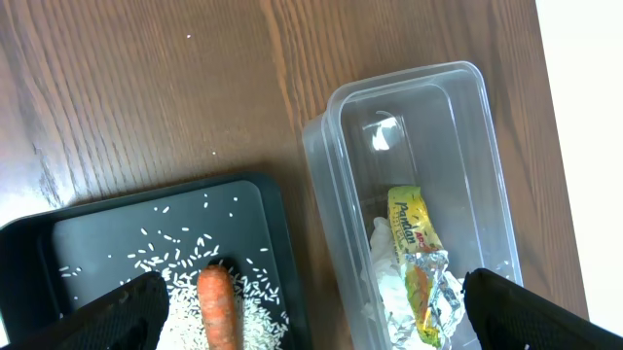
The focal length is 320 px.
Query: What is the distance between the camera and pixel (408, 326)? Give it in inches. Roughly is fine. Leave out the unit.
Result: 12
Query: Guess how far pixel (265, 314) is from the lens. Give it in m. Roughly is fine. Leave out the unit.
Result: 0.29
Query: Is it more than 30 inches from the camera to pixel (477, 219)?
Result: No
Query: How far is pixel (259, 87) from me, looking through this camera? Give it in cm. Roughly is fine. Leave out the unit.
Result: 29
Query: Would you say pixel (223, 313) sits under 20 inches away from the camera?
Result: Yes
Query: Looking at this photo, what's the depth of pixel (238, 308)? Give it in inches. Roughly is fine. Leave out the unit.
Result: 11
